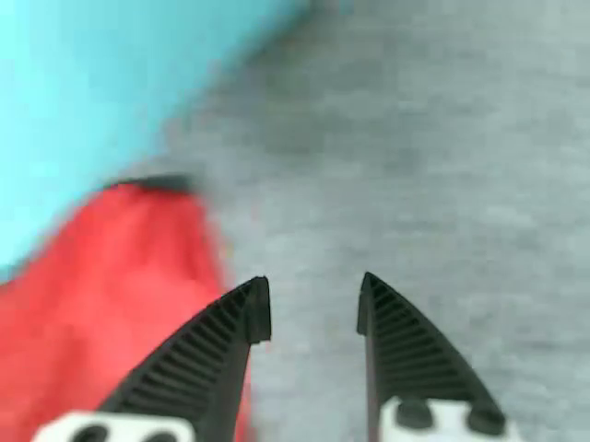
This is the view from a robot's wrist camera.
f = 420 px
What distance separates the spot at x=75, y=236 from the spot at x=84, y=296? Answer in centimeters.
2.5 cm
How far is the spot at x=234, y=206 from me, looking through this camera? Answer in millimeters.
172 mm
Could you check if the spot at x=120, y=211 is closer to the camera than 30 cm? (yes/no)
yes
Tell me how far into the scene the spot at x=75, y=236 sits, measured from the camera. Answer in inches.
6.3 in
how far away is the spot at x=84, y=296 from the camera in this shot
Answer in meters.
0.168 m
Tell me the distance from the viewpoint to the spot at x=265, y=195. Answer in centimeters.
17.0 cm
